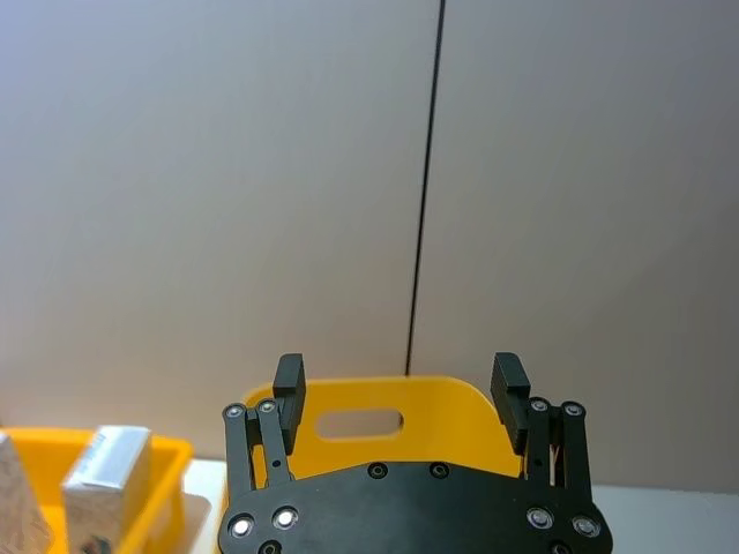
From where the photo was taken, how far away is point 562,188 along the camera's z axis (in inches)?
14.40

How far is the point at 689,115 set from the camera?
34.6cm

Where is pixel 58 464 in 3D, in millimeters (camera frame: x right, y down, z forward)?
(-257, 154, 369)

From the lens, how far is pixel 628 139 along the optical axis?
35.2 cm

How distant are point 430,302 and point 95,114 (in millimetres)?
313

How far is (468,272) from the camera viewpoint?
390 mm

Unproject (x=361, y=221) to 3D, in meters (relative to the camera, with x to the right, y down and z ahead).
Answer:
(-0.008, -0.047, 0.379)

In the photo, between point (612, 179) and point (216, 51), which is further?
point (612, 179)

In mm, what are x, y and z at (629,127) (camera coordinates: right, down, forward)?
(201, -116, 350)

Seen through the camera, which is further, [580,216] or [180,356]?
[180,356]

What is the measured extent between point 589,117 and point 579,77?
0.030 metres

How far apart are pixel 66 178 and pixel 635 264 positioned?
0.483m

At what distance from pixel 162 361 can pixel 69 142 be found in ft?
0.670

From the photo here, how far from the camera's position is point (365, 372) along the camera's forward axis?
423mm

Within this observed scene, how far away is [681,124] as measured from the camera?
348 millimetres

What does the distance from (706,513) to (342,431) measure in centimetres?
35.9

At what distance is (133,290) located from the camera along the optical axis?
40.3 cm

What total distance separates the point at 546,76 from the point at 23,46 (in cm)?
39.7

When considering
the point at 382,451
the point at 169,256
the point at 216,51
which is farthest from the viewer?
the point at 382,451

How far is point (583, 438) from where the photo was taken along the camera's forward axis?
13.9 cm

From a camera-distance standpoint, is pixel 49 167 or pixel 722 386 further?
pixel 722 386

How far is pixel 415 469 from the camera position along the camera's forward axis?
120mm

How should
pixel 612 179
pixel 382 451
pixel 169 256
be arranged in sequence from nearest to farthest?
pixel 612 179, pixel 169 256, pixel 382 451
